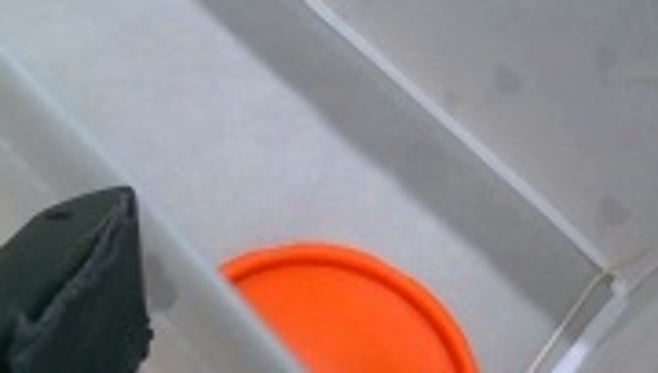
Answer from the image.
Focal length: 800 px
[INFO] farther object (pixel (217, 279) | pixel (579, 126)): Pixel (579, 126)
[INFO] Euclidean pixel (217, 279)–pixel (564, 122): 12.0 inches
[INFO] pixel (71, 20) depth estimate: 17.6 inches
[INFO] spatial distance pixel (330, 148) to pixel (169, 96): 3.6 inches
